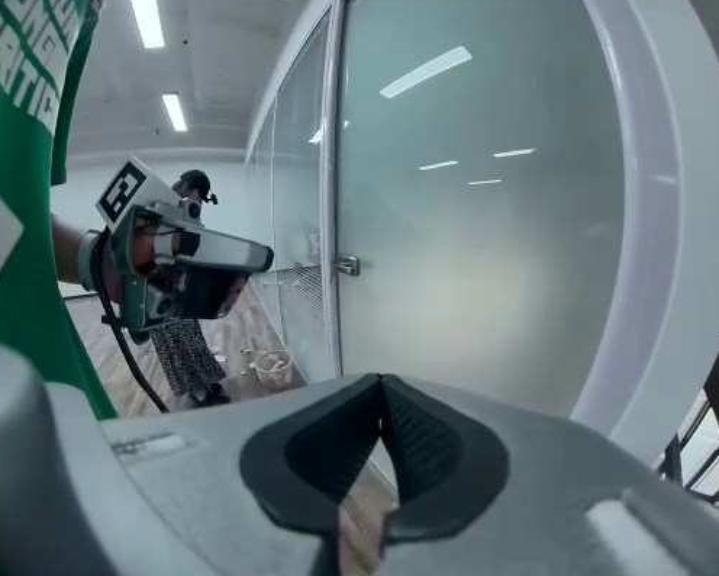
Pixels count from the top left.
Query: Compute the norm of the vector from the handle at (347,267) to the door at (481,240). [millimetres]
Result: 531
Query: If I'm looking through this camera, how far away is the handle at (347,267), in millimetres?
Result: 822
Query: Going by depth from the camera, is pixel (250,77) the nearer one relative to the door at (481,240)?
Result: no
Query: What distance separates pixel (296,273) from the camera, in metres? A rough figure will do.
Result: 1.35
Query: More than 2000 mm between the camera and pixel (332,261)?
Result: no
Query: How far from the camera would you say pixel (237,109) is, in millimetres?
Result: 3143
